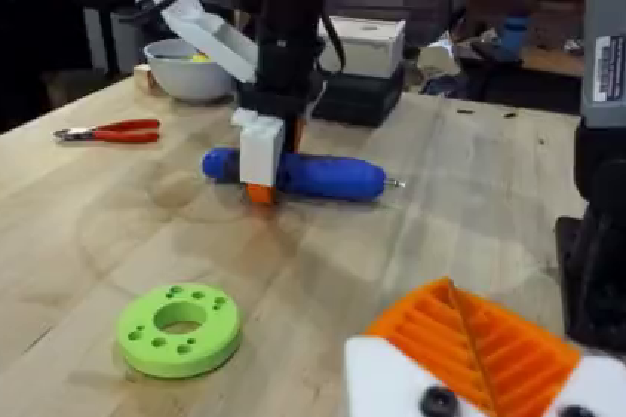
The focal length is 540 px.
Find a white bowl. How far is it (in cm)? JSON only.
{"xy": [187, 67], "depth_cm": 78.4}
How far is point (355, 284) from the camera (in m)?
0.477
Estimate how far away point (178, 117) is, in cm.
79.4
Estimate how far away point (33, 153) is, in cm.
66.9
